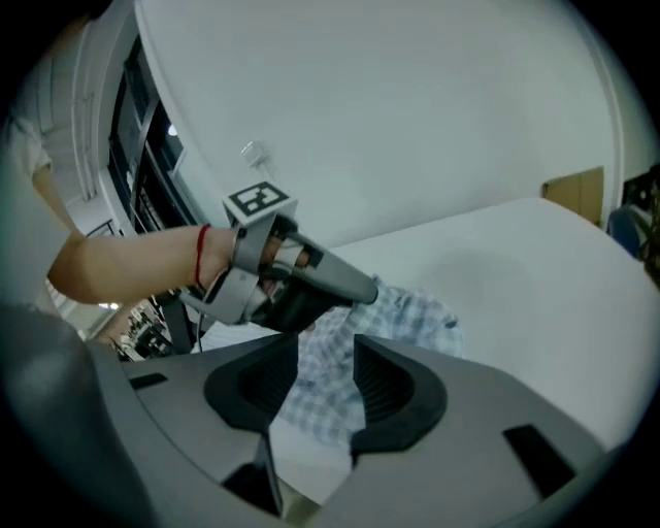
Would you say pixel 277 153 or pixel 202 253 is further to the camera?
pixel 277 153

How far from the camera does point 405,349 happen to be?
6.5 cm

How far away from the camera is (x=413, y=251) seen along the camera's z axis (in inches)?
14.12

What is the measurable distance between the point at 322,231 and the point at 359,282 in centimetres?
54.7

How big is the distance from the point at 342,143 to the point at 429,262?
1.498 feet

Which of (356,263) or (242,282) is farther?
(356,263)

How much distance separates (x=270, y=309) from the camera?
143 millimetres

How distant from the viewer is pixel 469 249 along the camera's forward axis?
10.16 inches

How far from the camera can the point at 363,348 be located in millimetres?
81

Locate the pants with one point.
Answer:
[321,397]

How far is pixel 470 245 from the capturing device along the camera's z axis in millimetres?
262

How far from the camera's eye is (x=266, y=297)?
12.8cm

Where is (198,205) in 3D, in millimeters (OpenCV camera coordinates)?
(-1282, -535, 1259)

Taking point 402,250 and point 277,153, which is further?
point 277,153

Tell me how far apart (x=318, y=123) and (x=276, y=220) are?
20.47 inches

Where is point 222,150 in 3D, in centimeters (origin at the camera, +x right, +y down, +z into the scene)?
(-48.0, -50.3, 55.0)

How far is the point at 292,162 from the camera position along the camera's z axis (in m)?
0.534

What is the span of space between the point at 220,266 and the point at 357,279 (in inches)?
4.95
